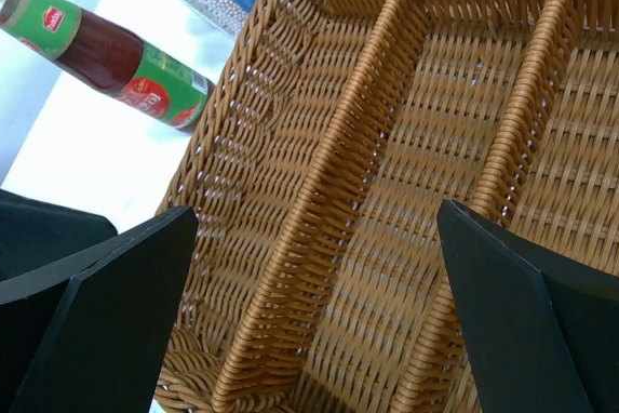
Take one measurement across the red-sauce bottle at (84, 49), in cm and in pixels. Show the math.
Actual span ≈ 4.5 cm
Edge pixels: (72, 75), (101, 18)
Span in the image = sqrt((101 - 72)^2 + (75 - 18)^2) = 64 px
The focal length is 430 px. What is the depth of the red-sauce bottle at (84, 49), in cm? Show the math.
Distance from the camera = focal length * actual span / span in the image = 430 * 4.5 / 64 = 30.2 cm
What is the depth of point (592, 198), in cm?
20.0
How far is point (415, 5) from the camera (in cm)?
25.2
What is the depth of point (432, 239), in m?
0.235
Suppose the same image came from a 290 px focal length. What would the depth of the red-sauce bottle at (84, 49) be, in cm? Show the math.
Distance from the camera = focal length * actual span / span in the image = 290 * 4.5 / 64 = 20.4 cm
